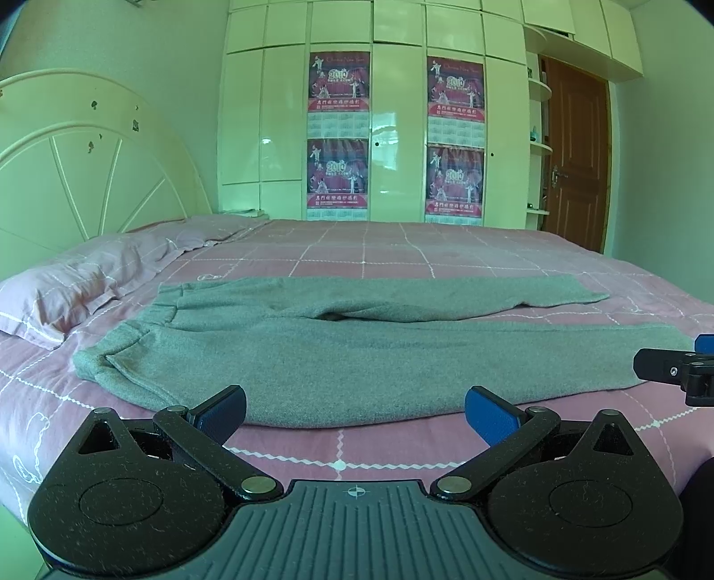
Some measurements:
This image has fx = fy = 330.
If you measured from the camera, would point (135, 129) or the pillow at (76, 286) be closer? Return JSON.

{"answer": "pillow at (76, 286)"}

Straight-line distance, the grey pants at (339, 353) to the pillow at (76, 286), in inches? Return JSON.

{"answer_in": 21.0}

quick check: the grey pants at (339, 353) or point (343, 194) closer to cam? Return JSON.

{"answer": "grey pants at (339, 353)"}

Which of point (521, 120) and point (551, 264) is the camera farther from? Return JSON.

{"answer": "point (521, 120)"}

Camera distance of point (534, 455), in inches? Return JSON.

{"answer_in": 2.9}

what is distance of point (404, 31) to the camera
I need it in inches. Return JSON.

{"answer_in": 62.2}

